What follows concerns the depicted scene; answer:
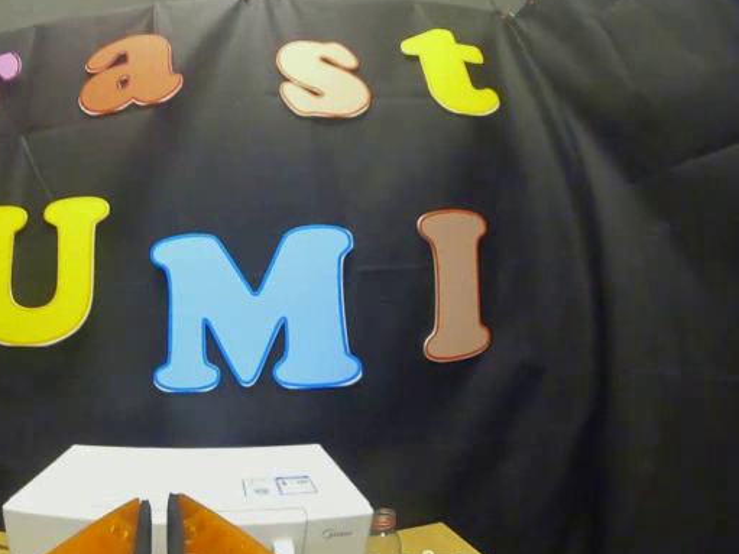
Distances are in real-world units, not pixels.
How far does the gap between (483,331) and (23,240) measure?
33.58 inches

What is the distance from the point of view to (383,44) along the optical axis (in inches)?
38.51

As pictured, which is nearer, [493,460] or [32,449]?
[32,449]

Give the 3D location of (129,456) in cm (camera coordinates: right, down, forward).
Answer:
(-32.1, 29.6, 56.1)

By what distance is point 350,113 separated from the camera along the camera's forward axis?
890 mm

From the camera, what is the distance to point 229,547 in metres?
0.10

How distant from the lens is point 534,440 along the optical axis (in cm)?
85.4

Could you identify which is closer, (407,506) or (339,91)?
(407,506)

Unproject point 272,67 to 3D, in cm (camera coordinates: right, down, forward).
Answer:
(-15.6, -49.7, 88.8)

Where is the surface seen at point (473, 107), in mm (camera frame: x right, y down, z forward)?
(261, -407, 967)

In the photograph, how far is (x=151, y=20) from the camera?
87.8 centimetres

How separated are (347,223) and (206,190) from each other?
25.4cm

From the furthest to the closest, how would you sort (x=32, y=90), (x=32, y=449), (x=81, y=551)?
(x=32, y=90) → (x=32, y=449) → (x=81, y=551)

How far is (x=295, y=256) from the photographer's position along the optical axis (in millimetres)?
777

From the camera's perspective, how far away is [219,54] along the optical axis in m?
0.87

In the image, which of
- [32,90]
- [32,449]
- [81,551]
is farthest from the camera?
[32,90]

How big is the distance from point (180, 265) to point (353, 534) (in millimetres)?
545

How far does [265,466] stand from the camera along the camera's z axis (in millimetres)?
574

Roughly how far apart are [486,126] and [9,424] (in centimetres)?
115.3

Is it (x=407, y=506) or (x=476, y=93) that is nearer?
(x=407, y=506)

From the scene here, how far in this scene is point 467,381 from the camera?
2.761 feet

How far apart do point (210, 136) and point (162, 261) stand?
0.29m

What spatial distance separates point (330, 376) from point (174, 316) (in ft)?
0.92
